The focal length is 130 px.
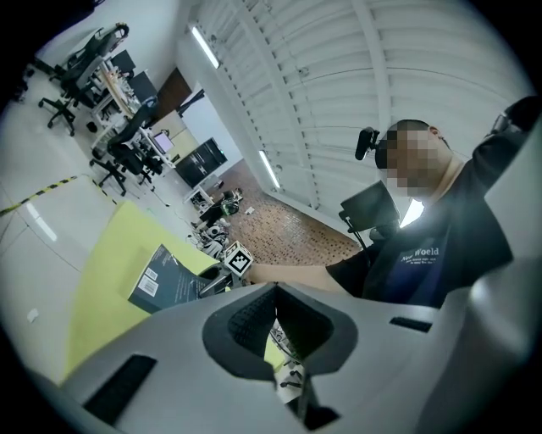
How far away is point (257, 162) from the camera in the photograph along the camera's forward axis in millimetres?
4039

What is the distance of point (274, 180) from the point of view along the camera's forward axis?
3.573 m

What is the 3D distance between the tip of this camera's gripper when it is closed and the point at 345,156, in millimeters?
2395

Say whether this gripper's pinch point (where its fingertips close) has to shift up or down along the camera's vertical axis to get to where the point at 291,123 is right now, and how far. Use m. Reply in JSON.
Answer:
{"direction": "up", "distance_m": 1.759}

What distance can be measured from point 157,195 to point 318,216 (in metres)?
3.947

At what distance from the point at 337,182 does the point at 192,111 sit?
7.827 meters

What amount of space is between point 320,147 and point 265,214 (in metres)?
2.652

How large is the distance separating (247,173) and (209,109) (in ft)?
14.359

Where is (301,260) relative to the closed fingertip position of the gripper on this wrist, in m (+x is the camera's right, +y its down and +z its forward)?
(0.625, 0.895, 2.646)

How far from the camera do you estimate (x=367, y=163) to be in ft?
5.335

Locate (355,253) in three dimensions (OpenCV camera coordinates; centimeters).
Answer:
(171.1, 72.6, 237.4)

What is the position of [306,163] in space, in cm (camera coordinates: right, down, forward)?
(70.2, -119.8, 259.4)

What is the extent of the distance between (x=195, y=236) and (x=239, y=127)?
322.6cm

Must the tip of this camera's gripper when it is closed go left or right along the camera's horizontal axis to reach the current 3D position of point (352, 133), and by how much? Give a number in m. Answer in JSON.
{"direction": "right", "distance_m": 1.135}

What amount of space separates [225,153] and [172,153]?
4279 millimetres

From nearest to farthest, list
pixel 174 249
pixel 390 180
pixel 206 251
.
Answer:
pixel 174 249 < pixel 390 180 < pixel 206 251

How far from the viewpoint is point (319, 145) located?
210.1 centimetres

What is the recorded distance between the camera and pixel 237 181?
666.4 centimetres

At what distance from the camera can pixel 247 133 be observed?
3.332 m

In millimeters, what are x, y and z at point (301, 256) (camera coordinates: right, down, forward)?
(644, 867, 2816)

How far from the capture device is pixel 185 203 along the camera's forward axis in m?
3.923

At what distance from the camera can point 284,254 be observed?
9.854 feet

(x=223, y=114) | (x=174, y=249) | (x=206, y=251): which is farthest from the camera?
(x=223, y=114)

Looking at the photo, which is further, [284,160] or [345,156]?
[284,160]

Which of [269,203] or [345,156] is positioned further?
[269,203]

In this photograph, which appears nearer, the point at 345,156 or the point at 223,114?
the point at 345,156

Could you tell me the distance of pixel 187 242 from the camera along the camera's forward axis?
2.100 meters
